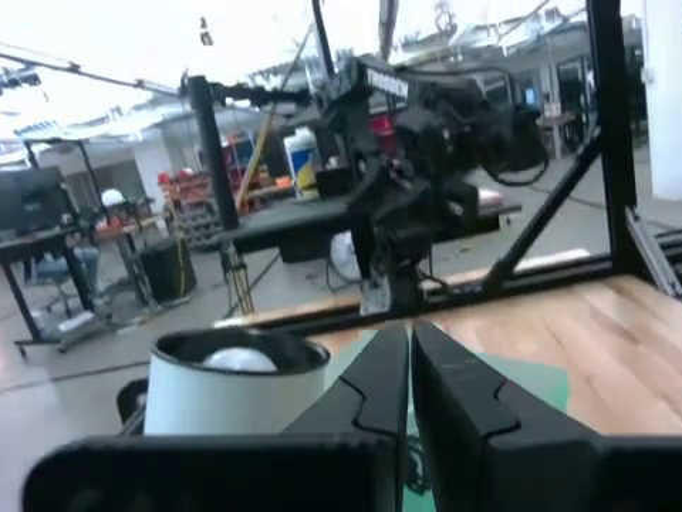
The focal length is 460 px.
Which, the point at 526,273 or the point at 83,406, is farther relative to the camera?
the point at 83,406

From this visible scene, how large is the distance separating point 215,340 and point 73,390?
277.3 centimetres

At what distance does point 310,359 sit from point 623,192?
2.026 feet

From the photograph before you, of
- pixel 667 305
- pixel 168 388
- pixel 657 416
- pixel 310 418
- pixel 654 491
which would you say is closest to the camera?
pixel 654 491

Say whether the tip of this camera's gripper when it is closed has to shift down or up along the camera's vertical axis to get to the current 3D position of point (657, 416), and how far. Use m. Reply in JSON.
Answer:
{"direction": "down", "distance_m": 0.129}

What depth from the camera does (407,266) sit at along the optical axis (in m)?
0.75

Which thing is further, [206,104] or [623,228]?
[206,104]

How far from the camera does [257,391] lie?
0.809ft

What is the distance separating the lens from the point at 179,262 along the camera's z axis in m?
3.67

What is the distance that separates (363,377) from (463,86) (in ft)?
1.66

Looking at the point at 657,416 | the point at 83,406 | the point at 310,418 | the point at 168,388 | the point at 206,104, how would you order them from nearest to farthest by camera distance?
1. the point at 310,418
2. the point at 168,388
3. the point at 657,416
4. the point at 206,104
5. the point at 83,406

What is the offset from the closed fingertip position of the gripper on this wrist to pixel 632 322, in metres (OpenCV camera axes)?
(0.362, 0.065, 0.462)

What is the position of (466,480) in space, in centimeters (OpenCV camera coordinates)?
(1.8, 3.2, 6.4)

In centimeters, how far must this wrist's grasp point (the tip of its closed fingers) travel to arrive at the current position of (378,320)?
66.7

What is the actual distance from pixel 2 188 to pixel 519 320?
3819mm

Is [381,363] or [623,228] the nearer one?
[381,363]

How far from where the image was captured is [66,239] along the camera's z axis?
3514 millimetres

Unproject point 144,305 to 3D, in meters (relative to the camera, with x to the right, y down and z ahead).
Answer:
(-1.552, 0.389, 3.716)

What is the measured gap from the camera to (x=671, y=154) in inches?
130.74

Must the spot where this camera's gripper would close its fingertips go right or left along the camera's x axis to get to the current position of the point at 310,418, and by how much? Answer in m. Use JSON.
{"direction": "left", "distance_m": 0.020}

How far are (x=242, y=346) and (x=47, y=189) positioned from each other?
3845 millimetres

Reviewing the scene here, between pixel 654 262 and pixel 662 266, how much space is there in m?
0.01

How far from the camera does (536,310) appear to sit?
26.21 inches

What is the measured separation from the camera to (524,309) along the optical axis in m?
0.68

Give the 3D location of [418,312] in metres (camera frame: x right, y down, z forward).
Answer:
(0.129, 0.093, 0.758)

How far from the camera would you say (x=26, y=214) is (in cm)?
342.2

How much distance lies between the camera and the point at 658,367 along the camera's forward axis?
1.550ft
